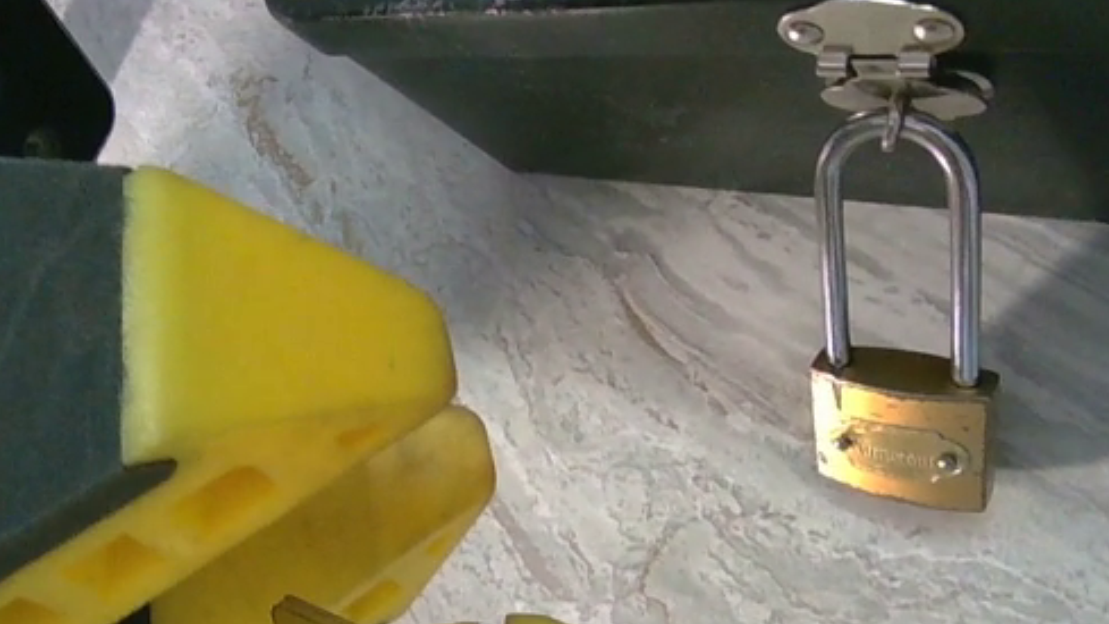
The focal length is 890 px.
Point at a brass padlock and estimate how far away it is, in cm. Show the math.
Pixel: (903, 418)
Endpoints: (823, 305), (977, 309)
Span in the image = √((977 − 823)² + (309 − 305)²) = 154 px
Physical span ≈ 2.4 cm
Distance = focal length × physical span ÷ span in the image = 890 × 2.4 ÷ 154 = 13.9 cm
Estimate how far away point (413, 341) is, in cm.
10.3
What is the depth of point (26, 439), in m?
0.08
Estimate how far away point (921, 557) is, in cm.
16.5
